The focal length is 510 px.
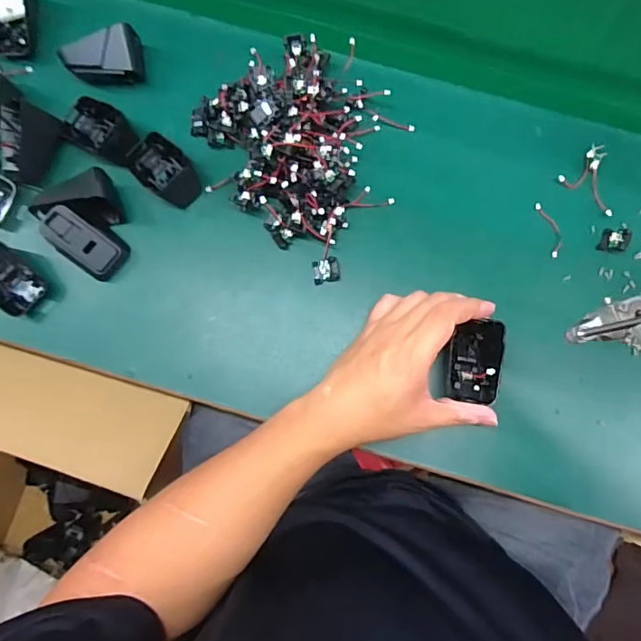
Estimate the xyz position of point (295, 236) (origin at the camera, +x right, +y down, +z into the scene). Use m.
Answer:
(-0.022, -0.076, 0.461)

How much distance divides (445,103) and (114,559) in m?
0.473

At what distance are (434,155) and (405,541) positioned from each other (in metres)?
0.349

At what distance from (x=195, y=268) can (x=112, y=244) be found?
7.3 cm

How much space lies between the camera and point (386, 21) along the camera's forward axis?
1.671ft

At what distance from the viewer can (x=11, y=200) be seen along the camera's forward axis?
48.2 cm

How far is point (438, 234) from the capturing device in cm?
46.4

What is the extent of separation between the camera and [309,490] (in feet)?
1.788

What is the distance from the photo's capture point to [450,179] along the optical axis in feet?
1.527

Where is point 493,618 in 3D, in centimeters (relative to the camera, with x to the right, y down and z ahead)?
(12.4, 21.3, 35.7)

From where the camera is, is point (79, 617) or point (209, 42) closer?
point (79, 617)

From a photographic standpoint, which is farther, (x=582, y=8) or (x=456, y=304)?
(x=582, y=8)

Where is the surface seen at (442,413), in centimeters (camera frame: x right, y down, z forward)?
(9.7, 7.3, 39.6)

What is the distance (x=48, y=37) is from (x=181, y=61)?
12.4 cm

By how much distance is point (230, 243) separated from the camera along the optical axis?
0.475 metres

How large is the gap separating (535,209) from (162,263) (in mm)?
350

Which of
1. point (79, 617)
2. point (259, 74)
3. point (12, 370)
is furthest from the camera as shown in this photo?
point (12, 370)

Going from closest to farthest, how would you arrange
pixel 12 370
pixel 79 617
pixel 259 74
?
pixel 79 617
pixel 259 74
pixel 12 370

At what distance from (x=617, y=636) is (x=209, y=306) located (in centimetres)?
99.5

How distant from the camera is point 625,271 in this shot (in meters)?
0.444

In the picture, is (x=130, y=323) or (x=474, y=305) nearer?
(x=474, y=305)

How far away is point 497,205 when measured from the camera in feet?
1.512

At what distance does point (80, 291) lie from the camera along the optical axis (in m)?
0.476
